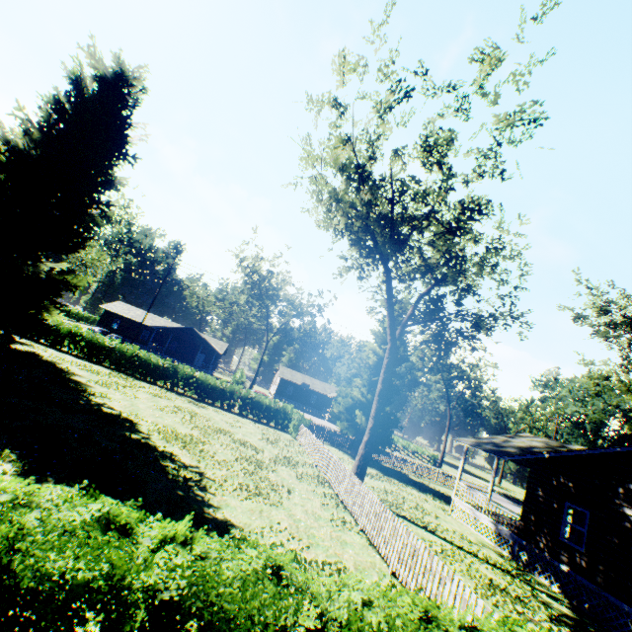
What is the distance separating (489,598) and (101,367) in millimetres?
26630

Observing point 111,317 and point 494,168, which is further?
point 111,317

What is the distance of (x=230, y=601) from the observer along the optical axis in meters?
3.46

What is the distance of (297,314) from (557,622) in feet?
139

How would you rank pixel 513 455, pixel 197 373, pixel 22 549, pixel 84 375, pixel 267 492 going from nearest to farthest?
pixel 22 549, pixel 267 492, pixel 513 455, pixel 84 375, pixel 197 373

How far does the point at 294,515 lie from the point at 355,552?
2.24 metres

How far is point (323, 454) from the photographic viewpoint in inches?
721

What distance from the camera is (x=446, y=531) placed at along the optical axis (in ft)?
52.0

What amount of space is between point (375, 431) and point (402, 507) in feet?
14.6

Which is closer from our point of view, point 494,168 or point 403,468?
point 494,168

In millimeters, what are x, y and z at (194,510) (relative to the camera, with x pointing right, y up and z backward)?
(-3262, -5191, -8453)

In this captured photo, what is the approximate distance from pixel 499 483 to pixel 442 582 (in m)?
75.2

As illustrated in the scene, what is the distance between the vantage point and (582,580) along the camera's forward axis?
494 inches

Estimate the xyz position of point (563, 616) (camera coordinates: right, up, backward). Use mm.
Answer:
(8531, -10371, -10898)

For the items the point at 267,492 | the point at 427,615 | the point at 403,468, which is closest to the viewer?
the point at 427,615

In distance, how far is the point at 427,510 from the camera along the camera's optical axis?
18.8 metres

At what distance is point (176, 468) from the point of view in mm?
10680

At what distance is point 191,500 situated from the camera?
9039 millimetres

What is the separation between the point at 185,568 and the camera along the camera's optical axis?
145 inches

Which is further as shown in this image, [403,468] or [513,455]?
[403,468]

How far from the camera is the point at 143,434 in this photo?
42.8ft

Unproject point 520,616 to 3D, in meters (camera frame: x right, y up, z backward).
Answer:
(6.31, -9.26, -9.73)

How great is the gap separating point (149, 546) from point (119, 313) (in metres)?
58.0
